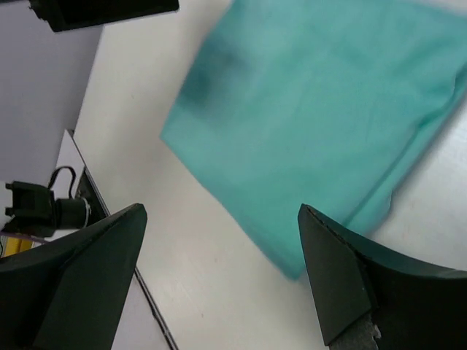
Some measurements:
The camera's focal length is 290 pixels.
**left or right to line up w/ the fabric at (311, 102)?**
Right.

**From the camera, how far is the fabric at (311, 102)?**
24.6 cm.

